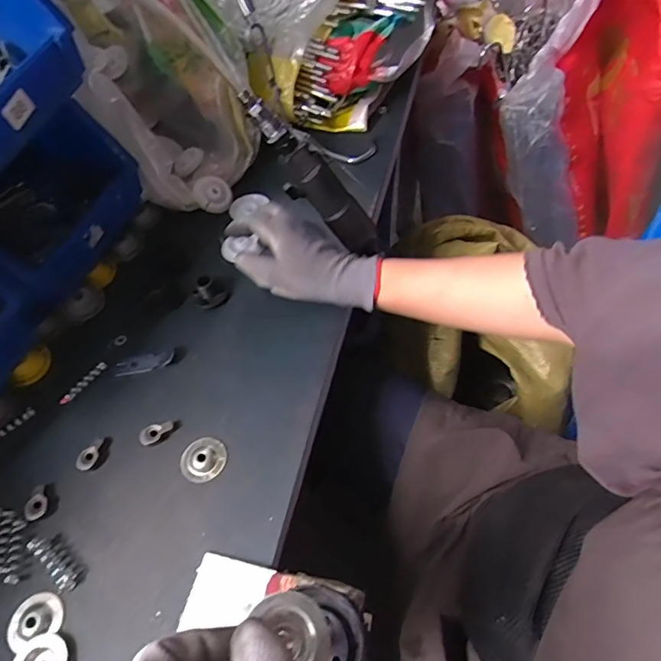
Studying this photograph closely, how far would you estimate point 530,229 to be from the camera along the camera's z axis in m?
1.10

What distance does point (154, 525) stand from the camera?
39.0cm

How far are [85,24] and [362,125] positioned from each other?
1.366 ft

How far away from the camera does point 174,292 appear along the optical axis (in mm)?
524

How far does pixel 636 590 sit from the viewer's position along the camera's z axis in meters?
0.25

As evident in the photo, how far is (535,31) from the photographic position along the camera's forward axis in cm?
93.1

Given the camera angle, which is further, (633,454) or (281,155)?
(281,155)

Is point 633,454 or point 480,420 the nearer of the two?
point 633,454

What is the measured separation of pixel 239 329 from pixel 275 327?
3.9 cm

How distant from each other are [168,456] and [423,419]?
0.27m

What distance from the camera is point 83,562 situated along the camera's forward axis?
0.38 metres

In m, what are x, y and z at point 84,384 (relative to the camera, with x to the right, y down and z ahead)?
(-0.246, 0.054, 0.469)

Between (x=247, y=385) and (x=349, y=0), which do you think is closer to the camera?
(x=247, y=385)

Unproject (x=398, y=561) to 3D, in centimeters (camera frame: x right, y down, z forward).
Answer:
(7.6, 25.6, 51.9)

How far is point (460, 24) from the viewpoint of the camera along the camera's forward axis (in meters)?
0.84

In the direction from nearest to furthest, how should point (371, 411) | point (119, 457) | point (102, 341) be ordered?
point (119, 457) → point (102, 341) → point (371, 411)

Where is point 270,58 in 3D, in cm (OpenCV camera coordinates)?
(-7.5, -34.1, 58.6)

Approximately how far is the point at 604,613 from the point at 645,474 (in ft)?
0.51

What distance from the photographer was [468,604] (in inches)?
17.13

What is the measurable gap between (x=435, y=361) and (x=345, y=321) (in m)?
0.25

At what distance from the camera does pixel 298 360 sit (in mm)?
469

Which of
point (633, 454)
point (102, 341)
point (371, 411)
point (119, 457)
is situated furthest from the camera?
point (371, 411)

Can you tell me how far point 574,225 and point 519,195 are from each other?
16.0 cm
